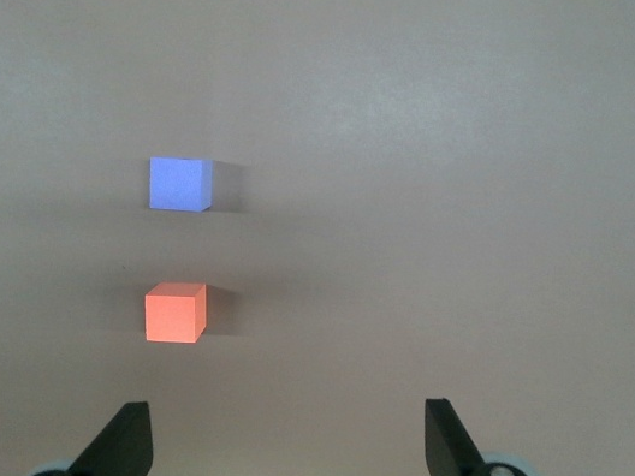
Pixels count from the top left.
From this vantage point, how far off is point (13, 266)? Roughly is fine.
628 mm
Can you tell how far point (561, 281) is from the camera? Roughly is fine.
625 mm
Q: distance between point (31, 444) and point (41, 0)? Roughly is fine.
610 mm
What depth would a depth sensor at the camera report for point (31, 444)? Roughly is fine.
679 mm
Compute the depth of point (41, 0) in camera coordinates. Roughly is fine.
564 mm
